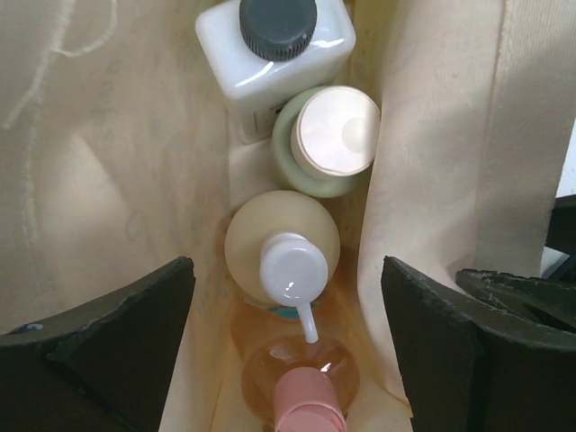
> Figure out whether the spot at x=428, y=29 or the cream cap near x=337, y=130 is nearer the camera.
The spot at x=428, y=29
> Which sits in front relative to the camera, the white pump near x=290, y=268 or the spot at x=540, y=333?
The spot at x=540, y=333
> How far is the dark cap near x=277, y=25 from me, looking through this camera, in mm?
156 mm
